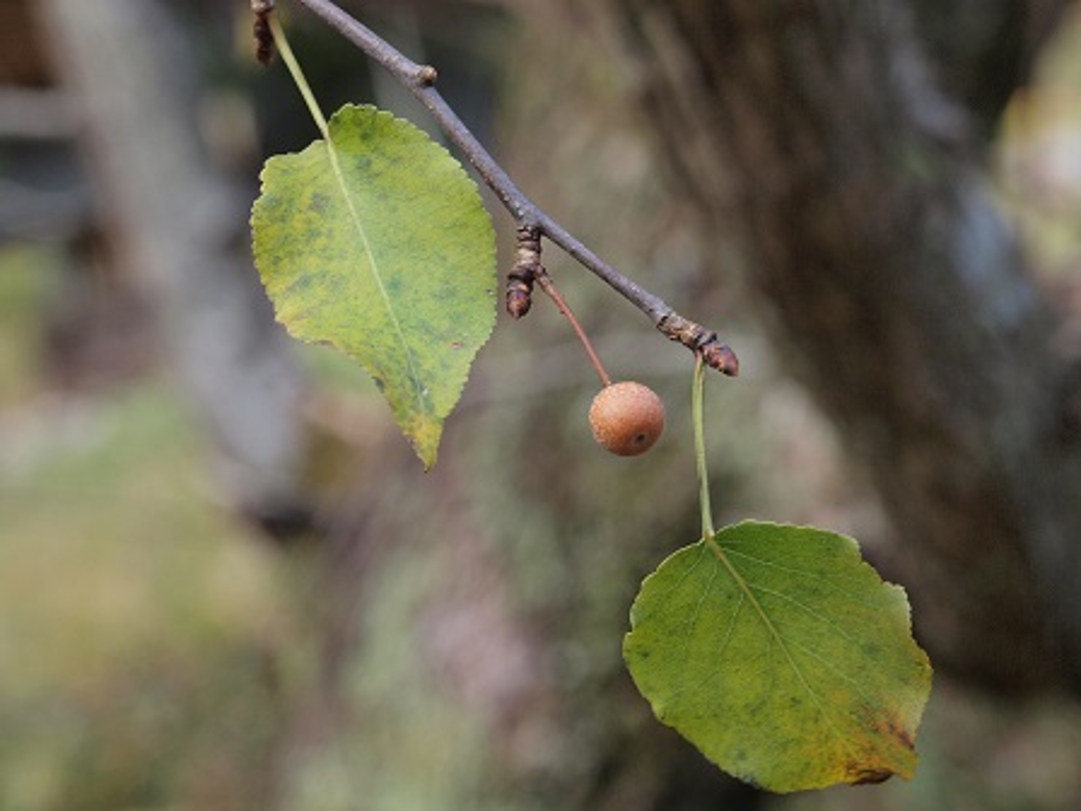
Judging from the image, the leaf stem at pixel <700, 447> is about 26 mm long.
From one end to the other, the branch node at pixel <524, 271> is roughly 13 mm.
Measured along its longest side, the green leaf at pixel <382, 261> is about 53 mm.
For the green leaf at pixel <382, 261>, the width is 34 mm.
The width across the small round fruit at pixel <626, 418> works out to 11 mm.
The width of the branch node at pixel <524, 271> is 5 mm.
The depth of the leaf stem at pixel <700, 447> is 308 mm.
